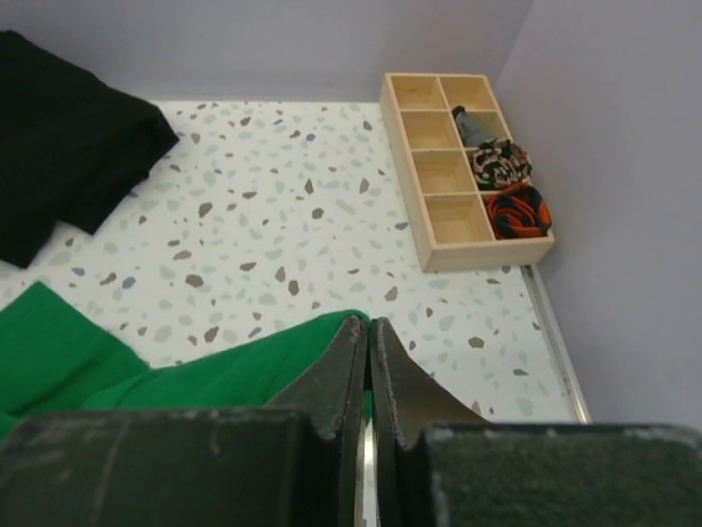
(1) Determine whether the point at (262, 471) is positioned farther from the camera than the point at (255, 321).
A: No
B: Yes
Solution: A: No
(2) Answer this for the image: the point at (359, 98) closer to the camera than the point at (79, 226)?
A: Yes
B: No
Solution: B: No
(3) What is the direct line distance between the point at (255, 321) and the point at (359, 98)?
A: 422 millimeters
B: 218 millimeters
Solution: A: 422 millimeters
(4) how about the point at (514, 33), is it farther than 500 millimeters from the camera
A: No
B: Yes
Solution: B: Yes
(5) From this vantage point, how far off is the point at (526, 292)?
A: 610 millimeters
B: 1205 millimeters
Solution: A: 610 millimeters
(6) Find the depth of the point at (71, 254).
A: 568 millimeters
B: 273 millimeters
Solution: A: 568 millimeters
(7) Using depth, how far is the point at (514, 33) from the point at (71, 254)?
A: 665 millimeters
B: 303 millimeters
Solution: A: 665 millimeters
